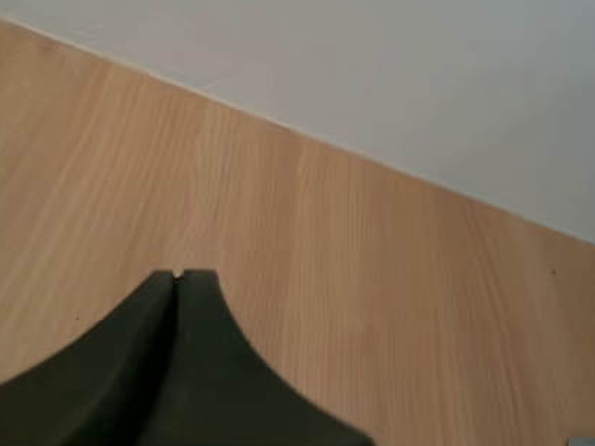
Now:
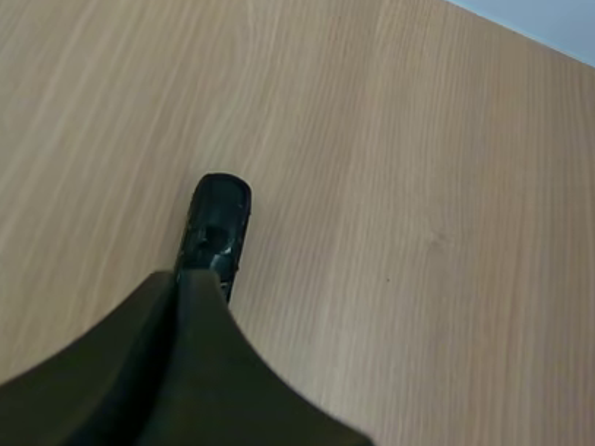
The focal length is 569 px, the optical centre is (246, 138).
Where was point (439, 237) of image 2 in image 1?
[370, 330]
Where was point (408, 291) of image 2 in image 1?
[350, 375]
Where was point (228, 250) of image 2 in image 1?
hidden
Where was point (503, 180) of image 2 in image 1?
[415, 284]
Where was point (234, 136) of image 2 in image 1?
[193, 253]
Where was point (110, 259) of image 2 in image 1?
hidden
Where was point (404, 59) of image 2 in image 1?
[322, 193]
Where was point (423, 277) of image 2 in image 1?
[361, 363]
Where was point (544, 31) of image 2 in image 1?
[427, 171]
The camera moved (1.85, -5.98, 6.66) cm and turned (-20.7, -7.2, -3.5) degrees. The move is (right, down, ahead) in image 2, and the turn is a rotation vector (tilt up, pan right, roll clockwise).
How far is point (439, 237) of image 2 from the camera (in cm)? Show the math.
Match in image 1: (370, 330)
Lens distortion: small
With the camera's turn undone = (370, 330) rotated by (20.7, 7.2, 3.5) degrees = (433, 129)
Shift in y = 129 - 237 = -108 px
Pixels from centre = 129 - 138 = -9 px
Depth = (focal length × move down - pixels from centre × move ahead) / shift = (569 × (-5.98) - (-9) × 6.66) / (-108) = (-3402.62 - (-59.94)) / (-108) = -3342.68 / (-108) = 31.0 cm
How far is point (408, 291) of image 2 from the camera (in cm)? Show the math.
Match in image 1: (350, 375)
Lens distortion: small
With the camera's turn undone = (350, 375) rotated by (20.7, 7.2, 3.5) degrees = (407, 168)
Shift in y = 168 - 291 = -123 px
Pixels from centre = 168 - 138 = 30 px
Depth = (focal length × move down - pixels from centre × move ahead) / shift = (569 × (-5.98) - 30 × 6.66) / (-123) = (-3402.62 - 199.8) / (-123) = -3602.42 / (-123) = 29.3 cm
